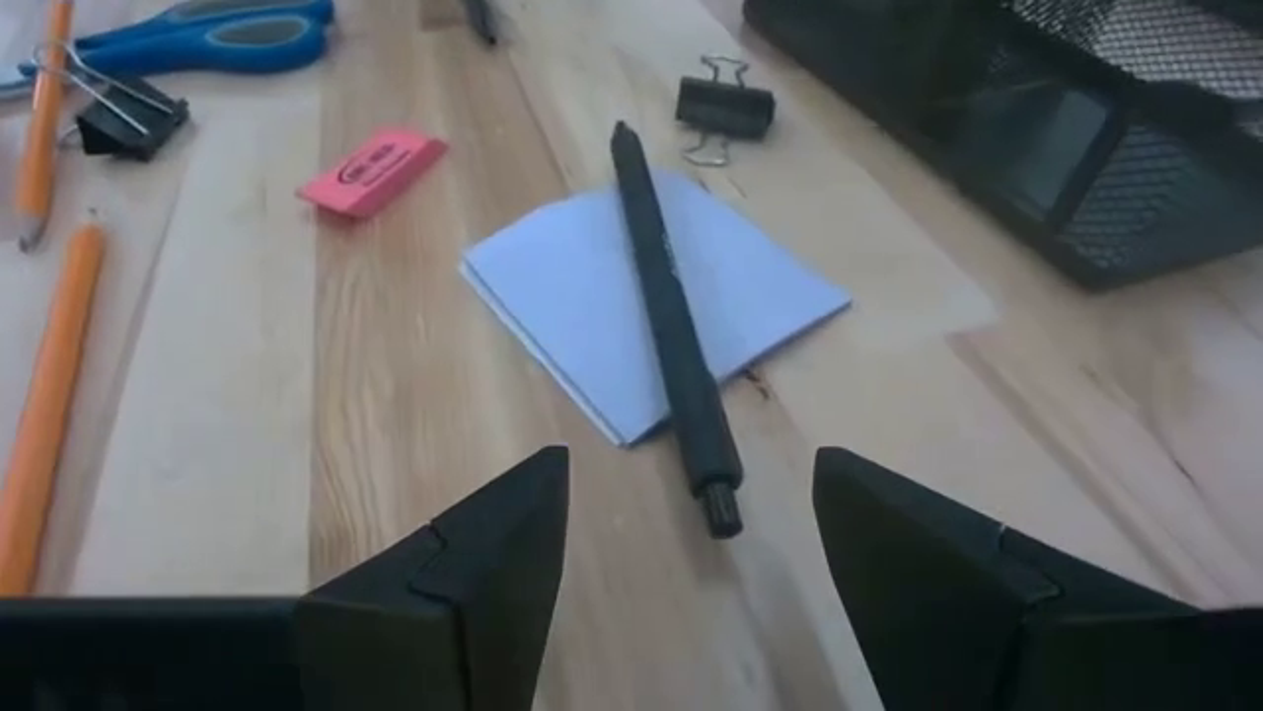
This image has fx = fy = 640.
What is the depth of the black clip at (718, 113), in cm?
21.6
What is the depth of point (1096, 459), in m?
0.14
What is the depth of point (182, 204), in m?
0.20
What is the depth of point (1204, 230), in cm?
18.1
